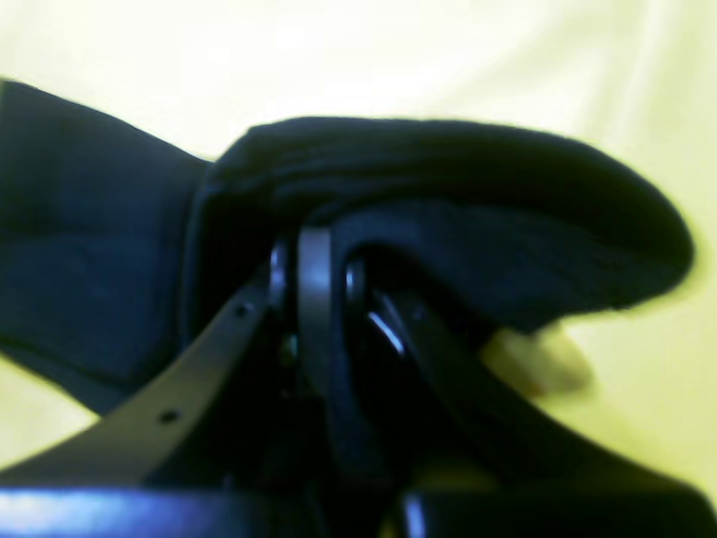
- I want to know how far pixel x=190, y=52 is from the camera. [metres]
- 0.305 metres.
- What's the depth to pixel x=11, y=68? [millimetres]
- 311 millimetres from the camera.
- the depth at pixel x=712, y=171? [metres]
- Roughly 0.264 metres.
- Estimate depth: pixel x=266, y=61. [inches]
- 11.8 inches.
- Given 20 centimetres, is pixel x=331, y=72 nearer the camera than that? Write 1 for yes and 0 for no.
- 0
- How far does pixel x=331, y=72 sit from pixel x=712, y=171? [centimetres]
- They're about 25.0 centimetres apart.
